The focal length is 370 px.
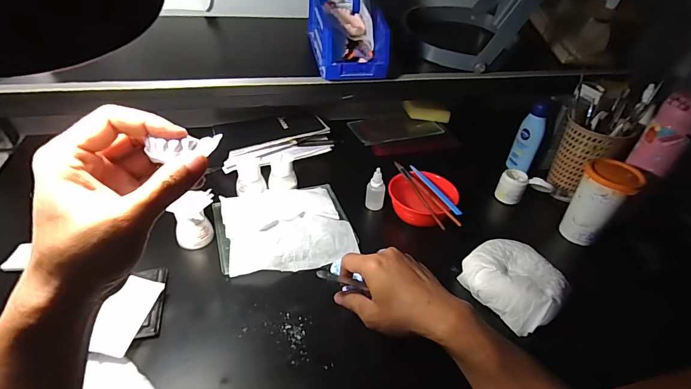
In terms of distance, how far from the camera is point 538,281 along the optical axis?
468 millimetres

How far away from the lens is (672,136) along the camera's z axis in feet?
1.688

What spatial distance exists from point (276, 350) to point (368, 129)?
541mm

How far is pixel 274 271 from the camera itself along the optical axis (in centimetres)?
50.2

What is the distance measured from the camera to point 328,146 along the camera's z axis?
0.740 meters

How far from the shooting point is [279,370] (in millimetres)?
403

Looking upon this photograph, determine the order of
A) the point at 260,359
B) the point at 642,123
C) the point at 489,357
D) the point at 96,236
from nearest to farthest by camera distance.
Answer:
the point at 96,236, the point at 489,357, the point at 260,359, the point at 642,123

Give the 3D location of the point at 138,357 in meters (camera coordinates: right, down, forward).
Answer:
(-0.227, 0.180, 0.400)

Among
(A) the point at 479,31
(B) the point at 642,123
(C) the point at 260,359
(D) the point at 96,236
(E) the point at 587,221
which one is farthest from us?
(A) the point at 479,31

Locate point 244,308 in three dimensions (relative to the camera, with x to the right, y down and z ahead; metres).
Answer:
(-0.128, 0.145, 0.461)

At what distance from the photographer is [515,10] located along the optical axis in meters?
0.581

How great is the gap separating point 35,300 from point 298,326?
0.911 ft

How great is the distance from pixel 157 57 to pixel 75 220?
550mm

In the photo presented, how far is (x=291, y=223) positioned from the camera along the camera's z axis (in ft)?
1.853

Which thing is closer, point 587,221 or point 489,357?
point 489,357

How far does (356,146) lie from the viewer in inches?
30.53

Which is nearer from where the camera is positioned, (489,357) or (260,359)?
(489,357)

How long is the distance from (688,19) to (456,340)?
104.5 centimetres

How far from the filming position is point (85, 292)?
0.748ft

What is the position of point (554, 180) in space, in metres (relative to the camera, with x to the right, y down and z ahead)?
(0.384, -0.025, 0.669)

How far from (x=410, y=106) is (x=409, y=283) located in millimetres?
581

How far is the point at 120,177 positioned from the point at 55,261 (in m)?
0.070

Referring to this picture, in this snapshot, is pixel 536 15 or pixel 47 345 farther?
pixel 536 15
